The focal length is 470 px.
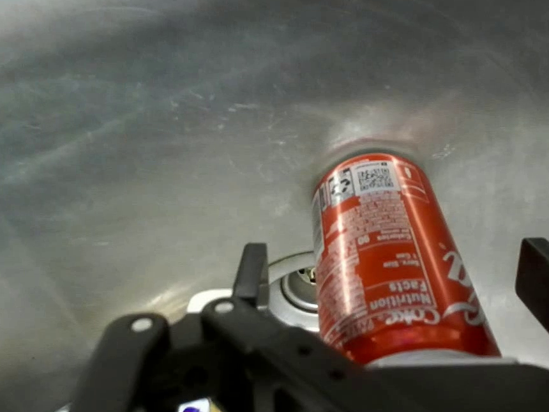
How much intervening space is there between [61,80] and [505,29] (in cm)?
15.6

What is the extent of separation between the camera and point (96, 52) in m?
0.162

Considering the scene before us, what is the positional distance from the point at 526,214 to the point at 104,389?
0.643 ft

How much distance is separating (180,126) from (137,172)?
0.094 feet

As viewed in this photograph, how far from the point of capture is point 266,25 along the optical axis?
15.8cm

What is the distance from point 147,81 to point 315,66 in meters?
0.060

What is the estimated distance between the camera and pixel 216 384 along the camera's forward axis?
11.9 centimetres

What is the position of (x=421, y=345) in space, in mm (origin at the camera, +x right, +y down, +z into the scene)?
(39, 37, 121)

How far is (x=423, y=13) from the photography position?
0.511ft

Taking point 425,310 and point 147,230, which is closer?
point 425,310

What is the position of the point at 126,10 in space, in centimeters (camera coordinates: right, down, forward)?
(-4.7, -6.2, 15.3)

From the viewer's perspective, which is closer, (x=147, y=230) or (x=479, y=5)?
(x=479, y=5)

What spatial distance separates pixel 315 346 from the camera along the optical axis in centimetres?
9.4

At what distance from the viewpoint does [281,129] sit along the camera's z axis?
18.5 cm

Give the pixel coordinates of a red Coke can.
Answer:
(380, 262)

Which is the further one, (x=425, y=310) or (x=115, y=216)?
(x=115, y=216)

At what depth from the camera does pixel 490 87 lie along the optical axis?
0.175m

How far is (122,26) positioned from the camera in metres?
0.157
